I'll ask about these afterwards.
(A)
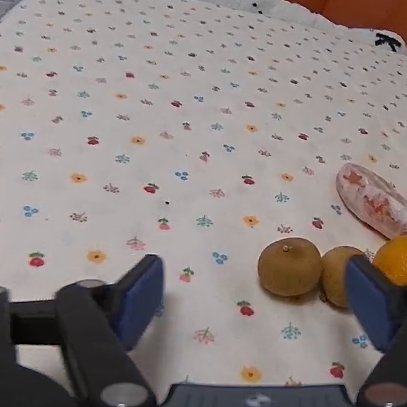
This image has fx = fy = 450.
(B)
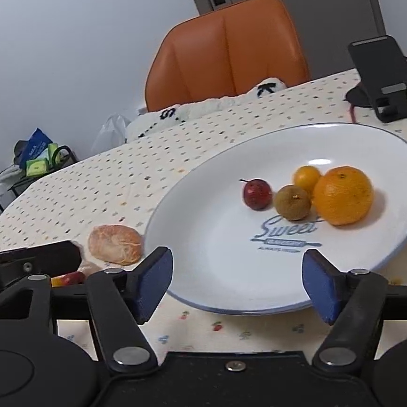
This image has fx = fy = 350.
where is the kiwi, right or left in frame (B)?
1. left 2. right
2. right
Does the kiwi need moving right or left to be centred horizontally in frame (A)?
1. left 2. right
1. left
